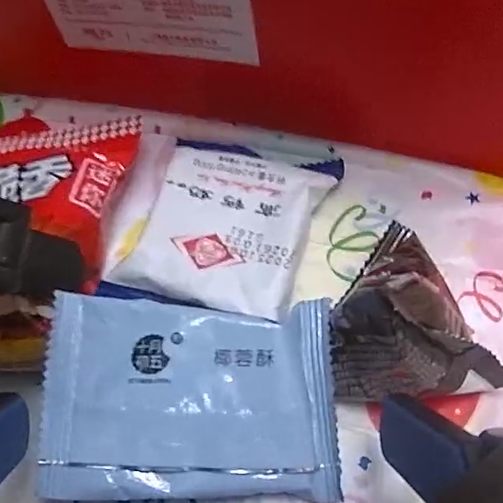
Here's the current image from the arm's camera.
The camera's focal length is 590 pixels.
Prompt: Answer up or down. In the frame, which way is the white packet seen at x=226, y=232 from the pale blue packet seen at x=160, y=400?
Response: up

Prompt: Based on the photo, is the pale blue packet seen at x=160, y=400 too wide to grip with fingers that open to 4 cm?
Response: Yes

